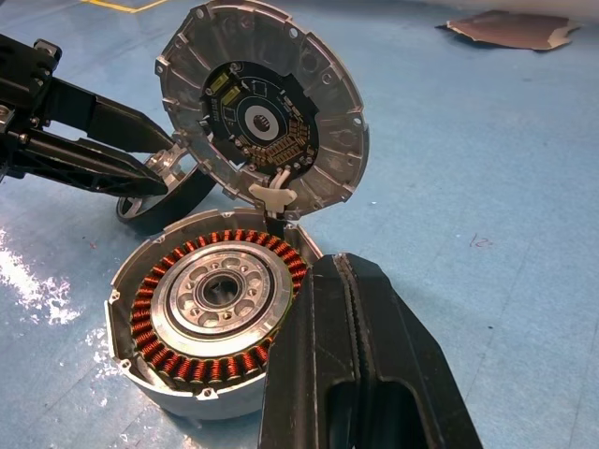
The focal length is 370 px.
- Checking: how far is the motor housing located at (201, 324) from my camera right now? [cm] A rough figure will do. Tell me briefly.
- The estimated depth of the motor housing located at (201, 324) from the camera is 16 cm.
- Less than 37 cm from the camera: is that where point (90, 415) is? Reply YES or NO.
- YES.
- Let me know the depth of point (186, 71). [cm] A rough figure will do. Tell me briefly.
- The depth of point (186, 71) is 15 cm.
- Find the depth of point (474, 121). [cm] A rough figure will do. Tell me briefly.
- Point (474, 121) sits 29 cm from the camera.
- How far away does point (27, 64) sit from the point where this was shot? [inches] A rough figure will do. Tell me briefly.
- The z-distance from the camera to point (27, 64) is 7 in.
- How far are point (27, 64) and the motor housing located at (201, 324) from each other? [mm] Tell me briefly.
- The Euclidean distance from point (27, 64) to the motor housing located at (201, 324) measures 158 mm.
